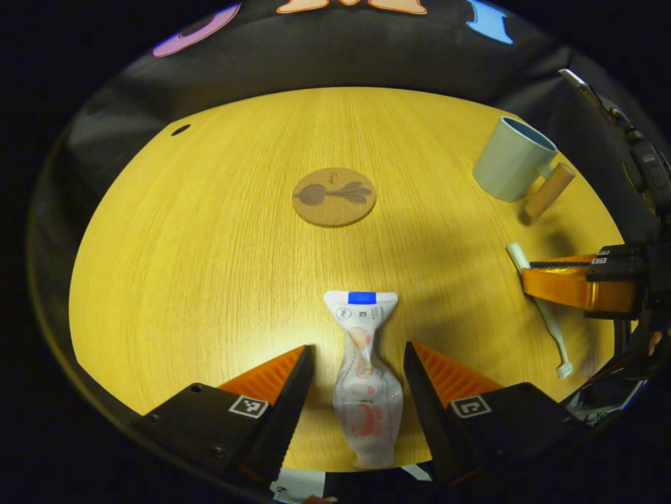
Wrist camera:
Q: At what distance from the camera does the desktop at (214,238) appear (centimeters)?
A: 20.2
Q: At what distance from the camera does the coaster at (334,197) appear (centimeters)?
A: 21.3
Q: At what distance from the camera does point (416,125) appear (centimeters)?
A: 30.0
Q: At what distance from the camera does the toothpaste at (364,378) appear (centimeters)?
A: 11.9
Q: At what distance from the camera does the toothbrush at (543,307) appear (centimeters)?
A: 13.9
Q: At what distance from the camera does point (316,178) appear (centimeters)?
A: 22.9
